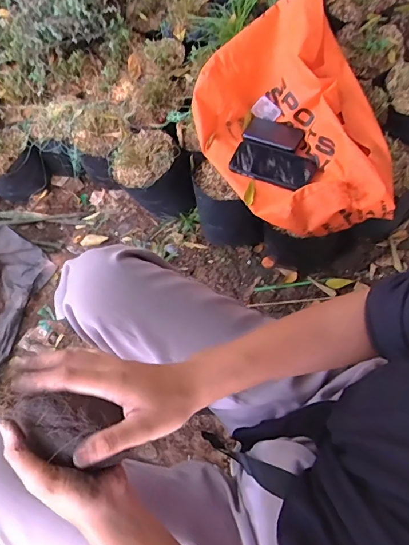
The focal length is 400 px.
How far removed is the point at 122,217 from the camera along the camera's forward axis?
1.011 m

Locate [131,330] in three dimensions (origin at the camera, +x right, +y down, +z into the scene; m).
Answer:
(-0.082, 0.064, 0.451)

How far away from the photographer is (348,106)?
0.716m

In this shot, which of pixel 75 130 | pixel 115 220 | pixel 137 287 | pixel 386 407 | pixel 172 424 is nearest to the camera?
pixel 386 407

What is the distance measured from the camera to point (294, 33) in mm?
739

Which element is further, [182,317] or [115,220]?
[115,220]

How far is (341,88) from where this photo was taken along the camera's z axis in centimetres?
72.4

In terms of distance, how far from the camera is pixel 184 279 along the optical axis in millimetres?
494

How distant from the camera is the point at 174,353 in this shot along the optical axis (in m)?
0.458

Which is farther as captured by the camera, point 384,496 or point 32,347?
point 32,347

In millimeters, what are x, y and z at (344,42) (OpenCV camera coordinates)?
(295, -487, 837)

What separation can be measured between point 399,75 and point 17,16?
91.3 centimetres

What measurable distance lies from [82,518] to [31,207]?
898mm

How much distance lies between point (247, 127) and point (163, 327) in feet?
1.767

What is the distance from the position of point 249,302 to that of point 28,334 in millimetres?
518

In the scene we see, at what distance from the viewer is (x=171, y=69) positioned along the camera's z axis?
37.99 inches

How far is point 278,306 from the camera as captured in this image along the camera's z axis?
843mm

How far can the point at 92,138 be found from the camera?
35.43 inches

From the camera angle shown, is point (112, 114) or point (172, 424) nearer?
point (172, 424)

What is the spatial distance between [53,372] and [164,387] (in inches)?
3.63

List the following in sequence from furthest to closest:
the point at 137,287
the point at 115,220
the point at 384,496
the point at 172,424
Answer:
the point at 115,220, the point at 137,287, the point at 172,424, the point at 384,496

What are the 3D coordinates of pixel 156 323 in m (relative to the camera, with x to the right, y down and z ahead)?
(-0.054, 0.055, 0.450)

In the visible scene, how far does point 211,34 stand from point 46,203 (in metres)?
0.609
